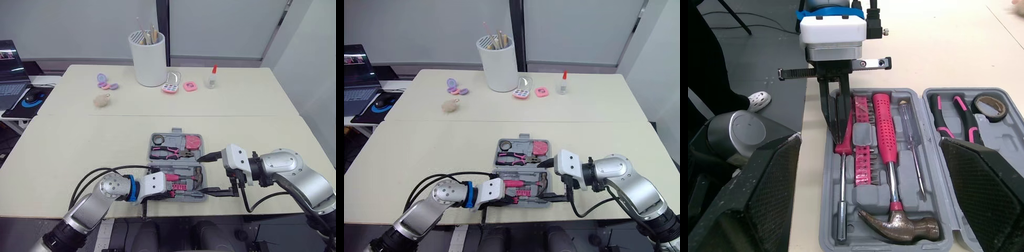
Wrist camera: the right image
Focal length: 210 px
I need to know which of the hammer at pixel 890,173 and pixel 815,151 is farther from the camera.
Pixel 815,151, it's more distant.

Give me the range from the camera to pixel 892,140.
Somewhere near 23.7 centimetres.

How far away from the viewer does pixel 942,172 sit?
It's 21.4 centimetres away.

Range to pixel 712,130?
Depth: 30.7 centimetres.

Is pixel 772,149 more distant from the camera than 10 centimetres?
no

